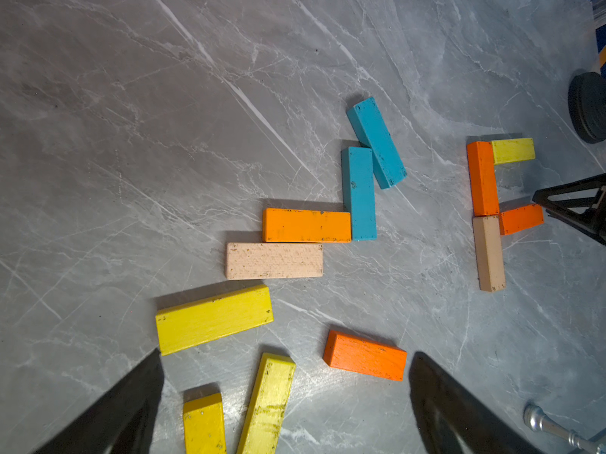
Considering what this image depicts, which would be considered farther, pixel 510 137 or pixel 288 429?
pixel 510 137

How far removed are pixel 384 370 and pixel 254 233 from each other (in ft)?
0.60

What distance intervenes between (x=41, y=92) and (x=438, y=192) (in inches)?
15.30

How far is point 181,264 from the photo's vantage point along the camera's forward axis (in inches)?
8.03

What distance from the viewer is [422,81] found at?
0.32 m

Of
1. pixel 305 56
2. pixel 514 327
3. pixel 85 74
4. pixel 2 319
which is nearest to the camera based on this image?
pixel 2 319

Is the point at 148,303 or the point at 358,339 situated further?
the point at 358,339

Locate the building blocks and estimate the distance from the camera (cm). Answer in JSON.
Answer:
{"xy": [274, 261], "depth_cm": 22.1}

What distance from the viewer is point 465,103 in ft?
1.16

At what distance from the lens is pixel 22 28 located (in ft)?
0.56

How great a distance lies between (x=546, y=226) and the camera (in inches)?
16.03

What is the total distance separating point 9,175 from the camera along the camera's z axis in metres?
0.16

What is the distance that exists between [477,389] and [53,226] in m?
0.47

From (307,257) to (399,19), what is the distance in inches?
11.71

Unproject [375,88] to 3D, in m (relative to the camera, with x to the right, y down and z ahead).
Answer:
(0.082, -0.148, 0.294)

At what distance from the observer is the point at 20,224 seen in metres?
0.16

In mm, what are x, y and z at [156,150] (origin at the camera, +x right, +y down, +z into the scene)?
(-120, -59, 201)

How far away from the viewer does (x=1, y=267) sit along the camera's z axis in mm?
160
